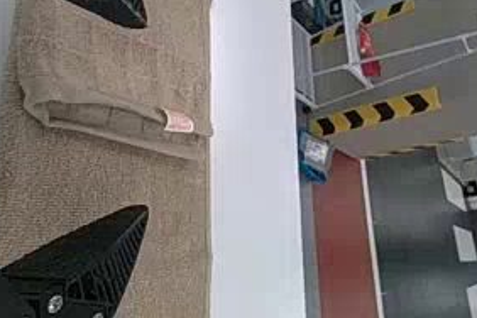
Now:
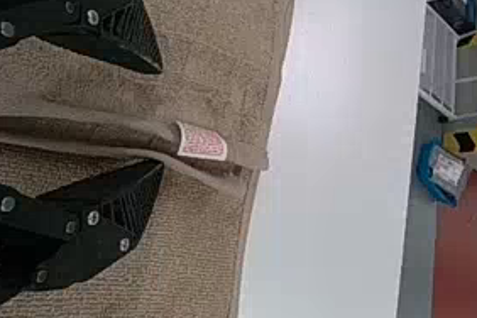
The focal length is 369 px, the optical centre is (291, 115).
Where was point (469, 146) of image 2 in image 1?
[330, 129]
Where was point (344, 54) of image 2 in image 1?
[242, 51]
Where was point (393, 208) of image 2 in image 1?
[290, 161]
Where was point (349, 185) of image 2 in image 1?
[259, 145]
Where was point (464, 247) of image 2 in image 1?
[336, 217]
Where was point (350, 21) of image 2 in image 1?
[243, 26]
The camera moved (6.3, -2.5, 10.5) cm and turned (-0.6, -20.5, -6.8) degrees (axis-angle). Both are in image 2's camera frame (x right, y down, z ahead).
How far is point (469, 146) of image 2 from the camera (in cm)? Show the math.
Match in image 1: (330, 129)
Lens distortion: small
With the camera's turn undone = (330, 129) rotated by (0.6, 20.5, 6.8) degrees = (473, 140)
Disparity in y = 140 - 146 = -6 px, too small to triangulate
Estimated depth ~ 195.5 cm
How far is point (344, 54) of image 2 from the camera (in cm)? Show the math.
Match in image 1: (242, 51)
Lens distortion: small
With the camera's turn undone = (242, 51) rotated by (0.6, 20.5, 6.8) degrees = (384, 48)
Disparity in x = 384 - 344 = 40 px
Pixels from centre = 384 - 291 = 93 px
Depth = (focal length * move right - pixels from centre * move ahead) / disparity = (369 * 6.3 - 93 * 10.5) / 40 = (2324.7 - 976.5) / 40 = 1348.2 / 40 = 33.7 cm
